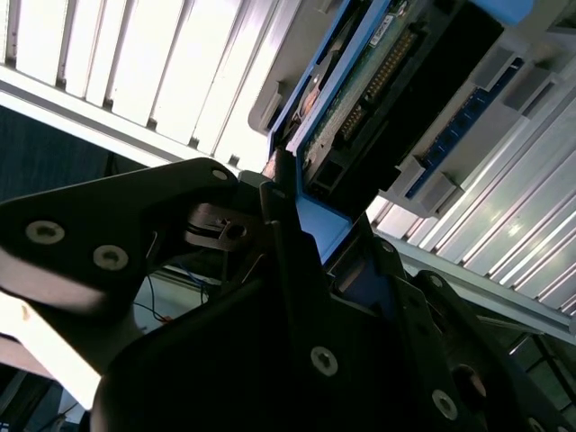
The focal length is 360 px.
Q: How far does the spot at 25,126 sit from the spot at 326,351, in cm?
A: 145.1
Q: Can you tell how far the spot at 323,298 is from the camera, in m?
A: 0.079
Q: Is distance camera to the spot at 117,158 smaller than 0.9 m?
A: no
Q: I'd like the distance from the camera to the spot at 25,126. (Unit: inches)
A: 46.3
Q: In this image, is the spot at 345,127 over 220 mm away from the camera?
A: no
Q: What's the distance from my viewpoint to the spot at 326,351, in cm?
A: 6.7
